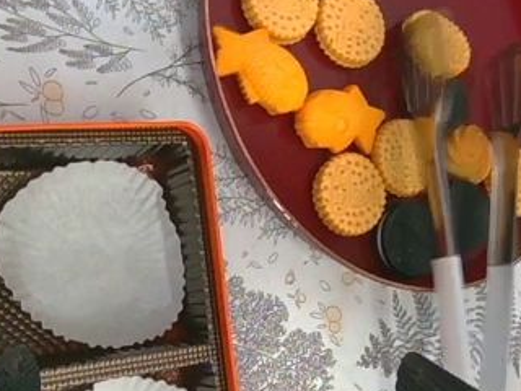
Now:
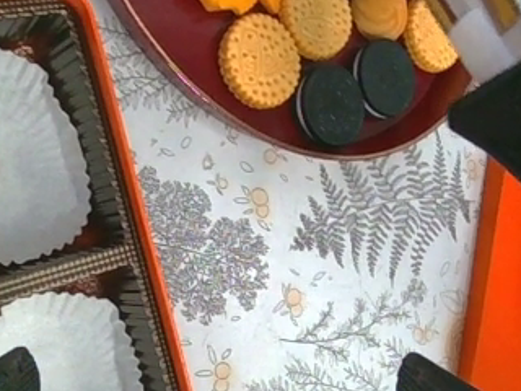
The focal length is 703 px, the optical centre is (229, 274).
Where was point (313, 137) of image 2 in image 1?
[389, 266]
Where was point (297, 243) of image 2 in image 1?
[363, 360]
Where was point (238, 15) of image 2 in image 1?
[334, 153]
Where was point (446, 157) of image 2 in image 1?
[517, 296]
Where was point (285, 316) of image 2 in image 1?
out of view
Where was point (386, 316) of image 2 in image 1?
out of view
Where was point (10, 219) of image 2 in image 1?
[113, 308]
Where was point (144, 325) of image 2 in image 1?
out of view
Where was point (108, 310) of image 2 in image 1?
out of view
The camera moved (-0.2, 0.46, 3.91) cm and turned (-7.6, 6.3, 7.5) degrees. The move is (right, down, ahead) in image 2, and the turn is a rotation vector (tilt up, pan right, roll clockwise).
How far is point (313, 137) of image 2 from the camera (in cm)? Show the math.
In image 1: (389, 266)
Lens distortion: small
With the camera's turn undone = (389, 266) rotated by (7.6, -6.3, -7.5) degrees = (302, 157)
Shift in y = 157 - 137 = 20 px
Pixels from centre = 157 - 274 = -117 px
Depth = (focal length * move down - pixels from centre * move ahead) / shift = (703 * 0.46 - (-117) * 3.91) / 20 = (323.38 - (-457.47)) / 20 = 780.85 / 20 = 39.0 cm
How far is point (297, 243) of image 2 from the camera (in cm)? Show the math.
In image 1: (363, 360)
Lens distortion: small
With the camera's turn undone = (363, 360) rotated by (7.6, -6.3, -7.5) degrees = (288, 253)
Shift in y = 253 - 243 = 10 px
Pixels from centre = 253 - 274 = -21 px
Depth = (focal length * move down - pixels from centre * move ahead) / shift = (703 * 0.46 - (-21) * 3.91) / 10 = (323.38 - (-82.11)) / 10 = 405.49 / 10 = 40.5 cm
